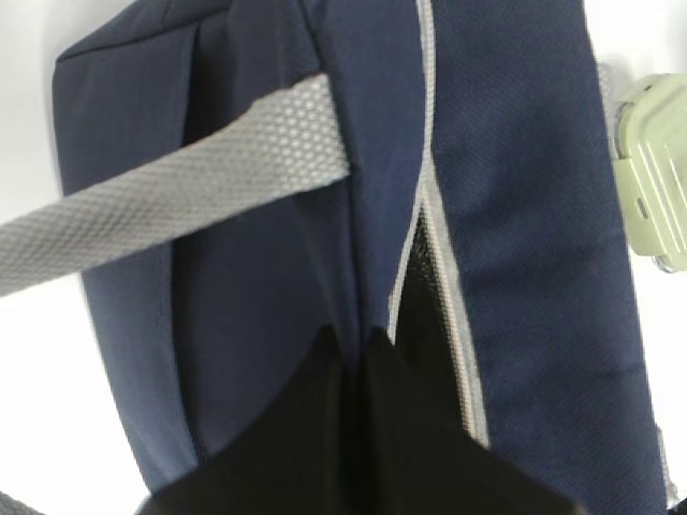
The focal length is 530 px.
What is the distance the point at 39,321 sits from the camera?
268 millimetres

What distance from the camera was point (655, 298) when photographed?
45.2cm

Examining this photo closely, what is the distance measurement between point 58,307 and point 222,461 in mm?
245

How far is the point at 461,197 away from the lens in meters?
0.126

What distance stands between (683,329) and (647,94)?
0.704 ft

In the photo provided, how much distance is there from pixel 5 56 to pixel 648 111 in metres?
0.416

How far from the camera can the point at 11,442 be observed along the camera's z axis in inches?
10.35

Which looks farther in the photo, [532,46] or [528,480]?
[532,46]

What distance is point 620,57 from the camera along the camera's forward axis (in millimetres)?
425

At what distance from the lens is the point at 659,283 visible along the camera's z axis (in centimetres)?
45.6

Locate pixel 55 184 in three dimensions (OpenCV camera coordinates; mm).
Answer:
(-147, -29, 271)

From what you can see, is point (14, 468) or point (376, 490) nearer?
point (376, 490)

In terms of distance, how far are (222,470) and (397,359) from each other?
45 millimetres

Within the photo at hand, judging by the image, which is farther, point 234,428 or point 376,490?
point 234,428

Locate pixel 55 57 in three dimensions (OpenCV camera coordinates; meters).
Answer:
(-0.146, -0.092, 0.270)

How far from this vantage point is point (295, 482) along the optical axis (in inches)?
2.38

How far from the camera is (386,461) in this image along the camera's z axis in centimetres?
6.8
